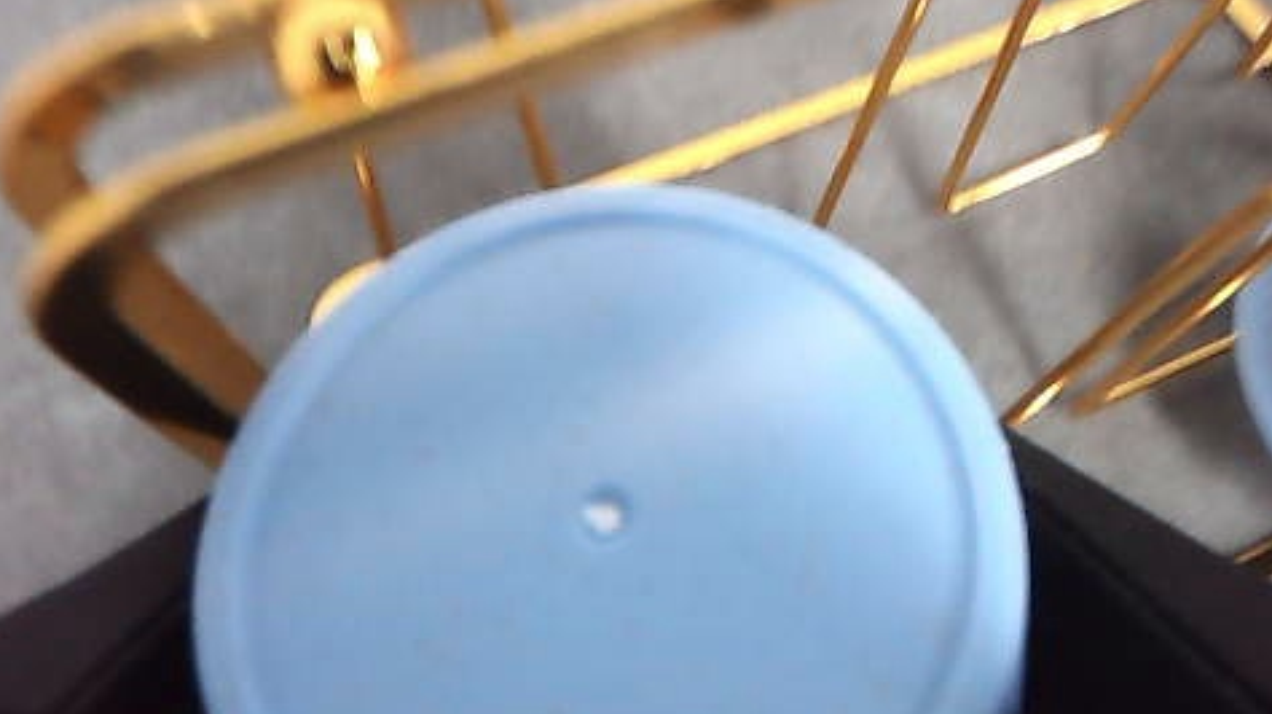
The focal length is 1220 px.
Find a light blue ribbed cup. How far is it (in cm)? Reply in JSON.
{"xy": [618, 543], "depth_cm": 8.4}
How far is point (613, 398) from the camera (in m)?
0.09
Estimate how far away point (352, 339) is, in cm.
9.3
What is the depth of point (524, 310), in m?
0.09
